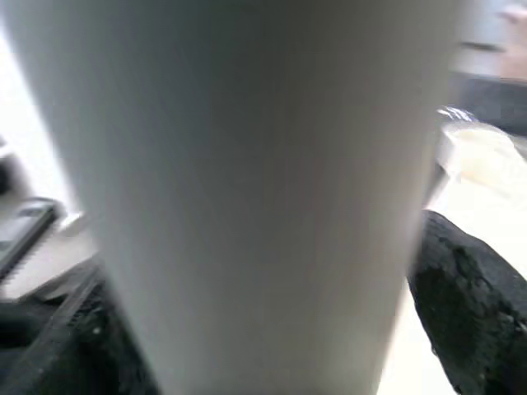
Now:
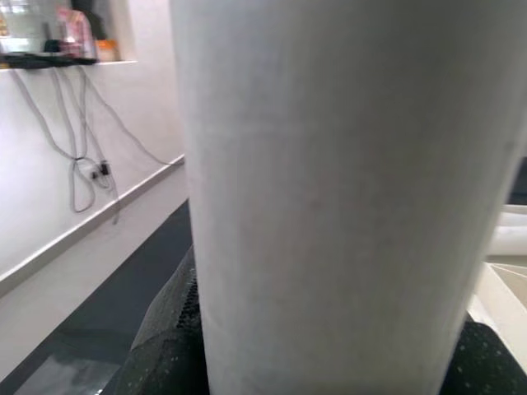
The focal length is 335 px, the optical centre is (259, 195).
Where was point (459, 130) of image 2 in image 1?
out of view
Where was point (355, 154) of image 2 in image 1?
out of view
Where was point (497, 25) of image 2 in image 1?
out of view
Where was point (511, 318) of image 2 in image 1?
out of view
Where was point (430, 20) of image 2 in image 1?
out of view
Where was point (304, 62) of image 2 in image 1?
out of view
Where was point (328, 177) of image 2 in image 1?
out of view
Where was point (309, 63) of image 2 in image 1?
out of view
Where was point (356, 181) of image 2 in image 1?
out of view
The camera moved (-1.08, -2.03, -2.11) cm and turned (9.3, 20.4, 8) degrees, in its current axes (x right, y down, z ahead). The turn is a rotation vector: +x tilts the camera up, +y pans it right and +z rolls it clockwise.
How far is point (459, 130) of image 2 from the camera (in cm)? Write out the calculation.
Match in image 1: out of view, so can't triangulate
Estimated depth ≈ 4.4 cm
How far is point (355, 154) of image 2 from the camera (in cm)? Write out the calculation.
Match in image 1: out of view, so can't triangulate
Estimated depth ≈ 4.5 cm
